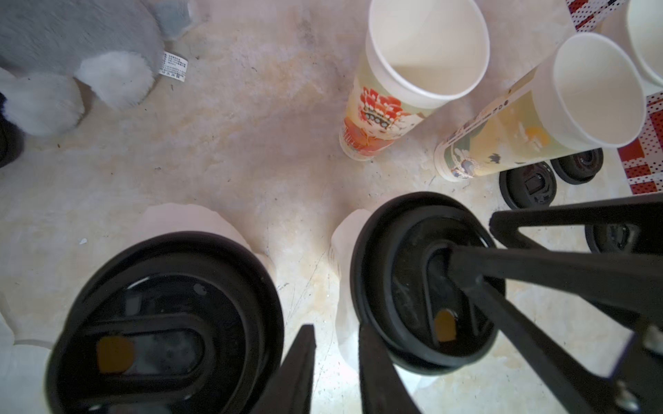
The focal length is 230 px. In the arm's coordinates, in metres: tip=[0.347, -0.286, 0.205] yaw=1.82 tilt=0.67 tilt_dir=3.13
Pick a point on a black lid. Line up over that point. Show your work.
Black lid: at (395, 250)
Spot straight below the gripper: (302, 278)
Offset right in the picture ≈ 0.029 m
Offset up in the picture ≈ 0.032 m
Picture right, in the arm's axes = (cos(yaw), sin(yaw)) = (cos(1.82), sin(1.82)) = (-0.247, 0.969)
Picture up, in the arm's axes = (-sin(yaw), cos(yaw)) = (-0.969, -0.247)
Move = offset right × picture right + offset up × picture up = 0.029 × (-0.247, 0.969) + 0.032 × (-0.969, -0.247) = (-0.038, 0.020) m
Target = tip + move = (0.347, -0.286) + (-0.038, 0.020) = (0.309, -0.266) m
Distance to move = √((-0.038)² + 0.020²) = 0.043 m
Lined up before moving (within 0.02 m)? 0.043 ≥ 0.02, so no
